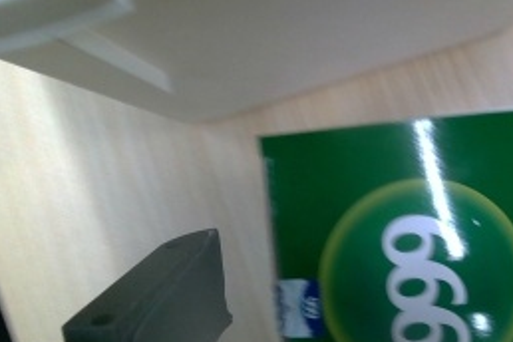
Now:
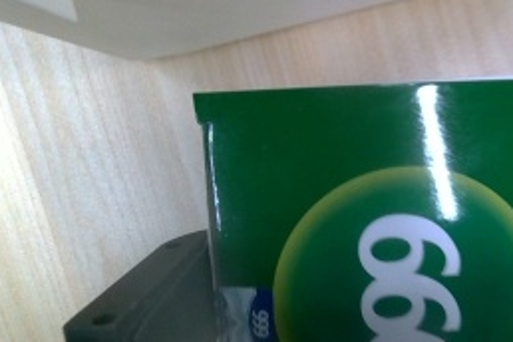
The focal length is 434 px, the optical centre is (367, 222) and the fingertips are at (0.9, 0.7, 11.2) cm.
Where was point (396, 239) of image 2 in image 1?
[410, 234]
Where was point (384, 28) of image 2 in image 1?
[388, 85]
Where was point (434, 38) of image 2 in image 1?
[429, 90]
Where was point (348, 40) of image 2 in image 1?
[359, 96]
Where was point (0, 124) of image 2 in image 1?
[76, 181]
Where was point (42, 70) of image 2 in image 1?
[112, 137]
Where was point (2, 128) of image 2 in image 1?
[77, 184]
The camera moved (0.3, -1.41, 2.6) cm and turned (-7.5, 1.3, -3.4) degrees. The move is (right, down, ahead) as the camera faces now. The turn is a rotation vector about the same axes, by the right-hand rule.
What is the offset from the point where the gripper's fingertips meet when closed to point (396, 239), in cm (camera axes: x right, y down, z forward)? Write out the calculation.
Match in image 1: (410, 234)
Lens distortion: small
Corrected for the turn = (410, 234) rotated by (7.5, -1.3, 3.4) degrees = (401, 179)
Parallax in y = 179 - 239 = -60 px
Pixels from centre = 179 - 222 = -43 px
Depth = (focal length * move down - pixels from centre * move ahead) / parallax = (434 * (-1.41) - (-43) * 2.6) / (-60) = (-611.94 - (-111.8)) / (-60) = -500.14 / (-60) = 8.3 cm
Right of the camera = (x - centre x) * depth / focal length = (396 - 367) * 8.3 / 434 = 0.6 cm
Down from the camera = (y - centre y) * depth / focal length = (239 - 222) * 8.3 / 434 = 0.3 cm
From the fingertips = (right, down, depth) - fingertips = (0.6, 0.3, 8.3) - (0.9, 0.7, 11.2) = (-0.3, -0.4, -2.9) cm
Between the fingers? maybe
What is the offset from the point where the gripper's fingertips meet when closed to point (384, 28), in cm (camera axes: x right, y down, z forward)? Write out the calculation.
Match in image 1: (388, 85)
Lens distortion: small
Corrected for the turn = (388, 85) rotated by (7.5, -1.3, 3.4) degrees = (389, 21)
Parallax in y = 21 - 28 = -7 px, too small to triangulate
Depth by eye ≈ 14.8 cm
Right of the camera = (x - centre x) * depth / focal length = (384 - 367) * 14.8 / 434 = 0.6 cm
Down from the camera = (y - centre y) * depth / focal length = (28 - 222) * 14.8 / 434 = -6.6 cm
From the fingertips = (right, down, depth) - fingertips = (0.6, -6.6, 14.8) - (0.9, 0.7, 11.2) = (-0.3, -7.3, 3.6) cm
Between the fingers? no
